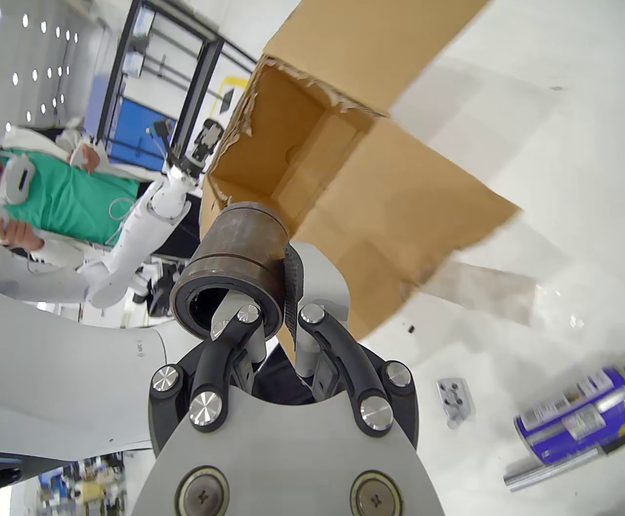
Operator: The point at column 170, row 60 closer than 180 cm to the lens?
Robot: no
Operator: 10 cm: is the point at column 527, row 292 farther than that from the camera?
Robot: yes
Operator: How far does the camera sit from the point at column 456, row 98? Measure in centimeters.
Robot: 29.1 cm
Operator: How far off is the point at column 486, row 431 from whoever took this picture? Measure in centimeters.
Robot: 22.4 cm
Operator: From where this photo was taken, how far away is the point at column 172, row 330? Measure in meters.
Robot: 0.482 m
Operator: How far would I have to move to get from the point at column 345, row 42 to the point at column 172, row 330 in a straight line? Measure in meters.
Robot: 0.551 m
